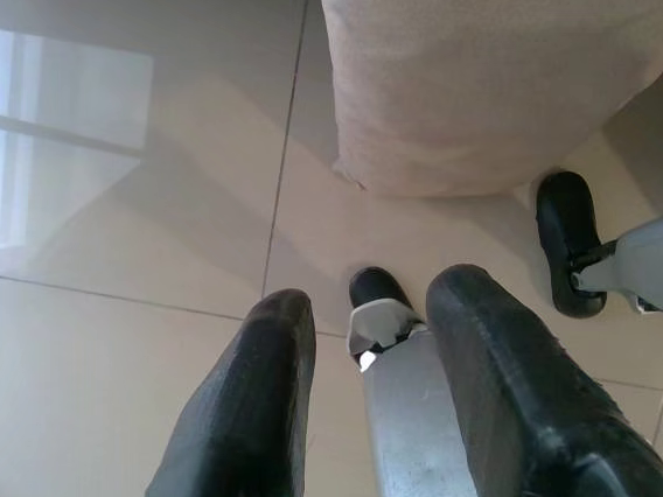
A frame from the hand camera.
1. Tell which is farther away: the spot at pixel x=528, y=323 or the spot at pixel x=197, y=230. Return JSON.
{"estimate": "spot at pixel x=197, y=230"}
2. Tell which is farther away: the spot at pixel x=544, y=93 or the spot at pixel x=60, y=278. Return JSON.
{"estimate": "spot at pixel x=60, y=278"}
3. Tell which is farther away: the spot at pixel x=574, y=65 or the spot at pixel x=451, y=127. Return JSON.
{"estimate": "spot at pixel x=451, y=127"}
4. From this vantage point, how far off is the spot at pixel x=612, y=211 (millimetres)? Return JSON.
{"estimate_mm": 667}
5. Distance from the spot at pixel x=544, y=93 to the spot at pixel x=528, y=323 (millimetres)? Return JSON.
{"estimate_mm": 289}
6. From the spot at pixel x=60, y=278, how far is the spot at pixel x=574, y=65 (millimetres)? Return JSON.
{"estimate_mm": 708}
